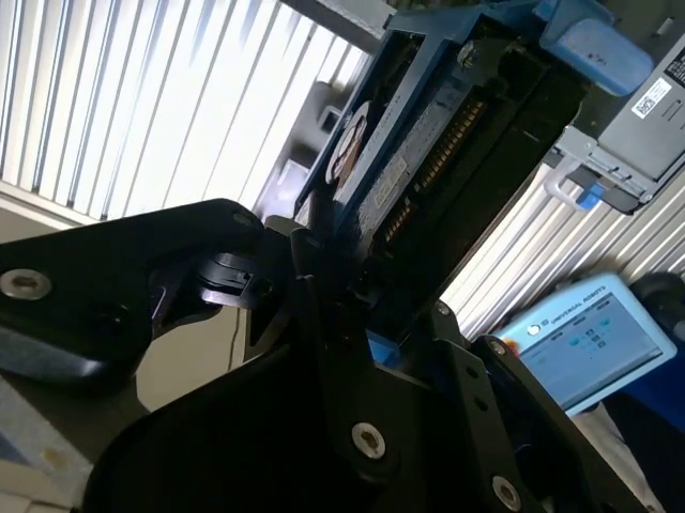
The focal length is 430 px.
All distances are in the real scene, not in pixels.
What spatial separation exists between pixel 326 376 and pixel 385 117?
95 millimetres

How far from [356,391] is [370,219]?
5.7 cm

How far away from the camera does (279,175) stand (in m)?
0.492

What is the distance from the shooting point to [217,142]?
1.581 ft

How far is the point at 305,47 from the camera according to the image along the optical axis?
43.5 centimetres

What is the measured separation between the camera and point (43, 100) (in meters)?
0.458

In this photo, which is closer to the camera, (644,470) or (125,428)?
(125,428)

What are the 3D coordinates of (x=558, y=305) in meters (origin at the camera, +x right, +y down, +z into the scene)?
(0.284, 0.067, 0.551)

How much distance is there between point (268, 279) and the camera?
11.2cm

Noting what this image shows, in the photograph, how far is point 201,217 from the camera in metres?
0.103

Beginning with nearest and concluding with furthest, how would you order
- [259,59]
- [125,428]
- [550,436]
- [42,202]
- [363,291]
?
[125,428]
[550,436]
[363,291]
[259,59]
[42,202]

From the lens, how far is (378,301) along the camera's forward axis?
0.117 m

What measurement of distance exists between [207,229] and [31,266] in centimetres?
3.7

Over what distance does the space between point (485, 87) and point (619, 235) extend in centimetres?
55.3

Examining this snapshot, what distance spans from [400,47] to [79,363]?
0.522 feet

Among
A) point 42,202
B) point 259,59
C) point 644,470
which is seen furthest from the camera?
point 644,470

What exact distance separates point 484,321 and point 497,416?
556 millimetres

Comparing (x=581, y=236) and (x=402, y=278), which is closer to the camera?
(x=402, y=278)

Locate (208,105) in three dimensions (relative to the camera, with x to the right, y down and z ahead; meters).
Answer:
(-0.145, -0.163, 0.462)

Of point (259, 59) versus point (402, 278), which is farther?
point (259, 59)

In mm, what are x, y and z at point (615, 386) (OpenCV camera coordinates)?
(416, 200, 634)

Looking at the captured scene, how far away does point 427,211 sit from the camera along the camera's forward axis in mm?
107

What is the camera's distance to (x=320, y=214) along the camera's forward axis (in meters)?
0.156
